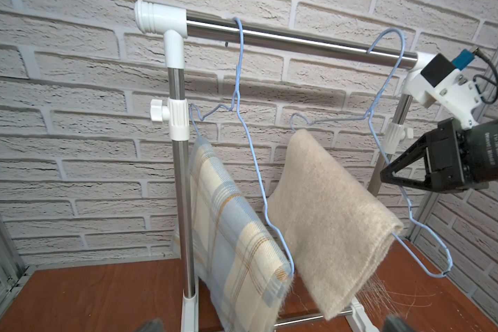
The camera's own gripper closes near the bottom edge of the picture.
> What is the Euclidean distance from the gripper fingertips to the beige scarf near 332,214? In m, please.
0.248 m
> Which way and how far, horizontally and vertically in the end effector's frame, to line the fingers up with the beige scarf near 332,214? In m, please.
right 0.081 m, then down 0.084 m
